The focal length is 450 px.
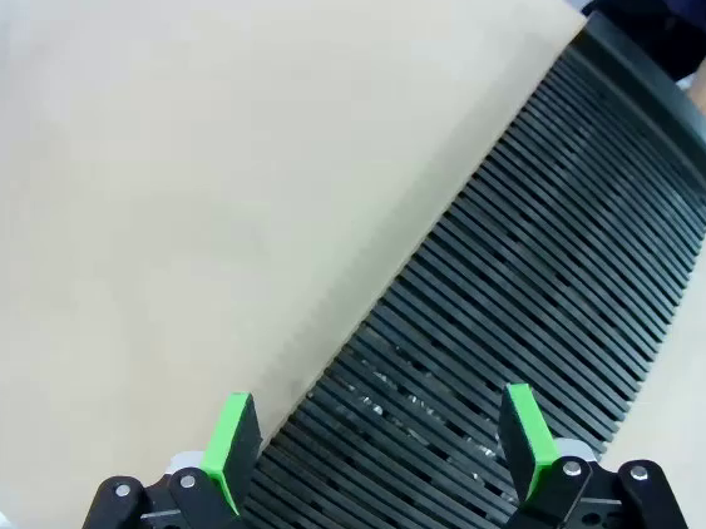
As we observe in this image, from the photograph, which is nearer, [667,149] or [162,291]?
[162,291]

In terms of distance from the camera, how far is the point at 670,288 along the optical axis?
263 mm

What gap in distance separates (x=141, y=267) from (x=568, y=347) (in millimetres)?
261

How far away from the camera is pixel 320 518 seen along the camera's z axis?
0.217 meters

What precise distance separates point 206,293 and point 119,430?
10.0 cm

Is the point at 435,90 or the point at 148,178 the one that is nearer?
the point at 148,178

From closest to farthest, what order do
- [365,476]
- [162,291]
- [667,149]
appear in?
[365,476]
[162,291]
[667,149]

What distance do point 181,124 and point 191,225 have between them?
0.225 feet

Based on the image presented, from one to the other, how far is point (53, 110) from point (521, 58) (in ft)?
1.147

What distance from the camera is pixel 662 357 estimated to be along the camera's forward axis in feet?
0.886

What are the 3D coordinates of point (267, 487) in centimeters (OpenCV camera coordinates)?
(-4.6, 11.8, 21.8)

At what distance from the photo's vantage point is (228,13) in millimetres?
286

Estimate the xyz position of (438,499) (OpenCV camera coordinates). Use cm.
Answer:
(4.7, 13.1, 22.6)

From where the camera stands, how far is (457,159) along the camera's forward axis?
28.5 centimetres

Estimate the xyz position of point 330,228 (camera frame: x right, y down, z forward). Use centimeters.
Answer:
(-1.3, -2.1, 26.8)

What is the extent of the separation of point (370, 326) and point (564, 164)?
16.3cm

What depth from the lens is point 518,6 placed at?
0.317 meters

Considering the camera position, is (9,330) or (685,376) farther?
(685,376)

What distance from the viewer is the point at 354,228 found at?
0.883 feet

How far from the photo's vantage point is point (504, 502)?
0.228m

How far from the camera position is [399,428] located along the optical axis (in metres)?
0.231

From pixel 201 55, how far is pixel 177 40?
0.082 ft

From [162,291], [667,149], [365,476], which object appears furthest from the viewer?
[667,149]
